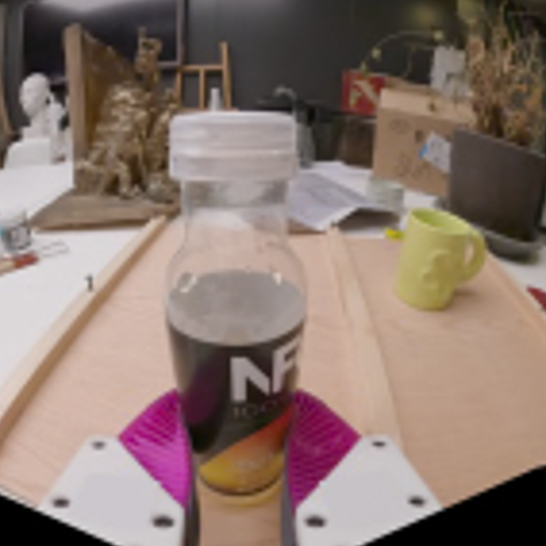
<question>pixel 305,198 further than 10 inches from cam
(Y/N)</question>
<answer>Y</answer>
<question>Pixel 44,436 is how far from the camera? Report lengths in inches. Leave out the unit.</question>
<answer>6.9</answer>
<question>Depth reading at pixel 144,297? Report lengths in inches. Leave out the unit.</question>
<answer>13.6</answer>
<question>Which of pixel 155,436 and pixel 121,367 is at the front, depth-wise?</question>
<answer>pixel 155,436</answer>
<question>Depth to pixel 198,48, please. Report lengths in inches. Leave out the unit.</question>
<answer>81.0</answer>
<question>For this image, determine the depth of pixel 167,24. Report lengths in inches. Leave out the unit.</question>
<answer>73.8</answer>
